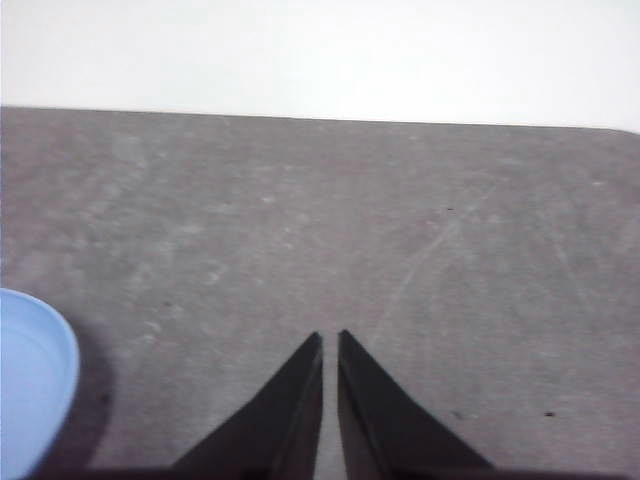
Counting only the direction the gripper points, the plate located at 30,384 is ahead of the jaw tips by 4.2in.
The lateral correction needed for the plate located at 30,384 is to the left.
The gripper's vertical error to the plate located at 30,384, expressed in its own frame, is 3.9in down.
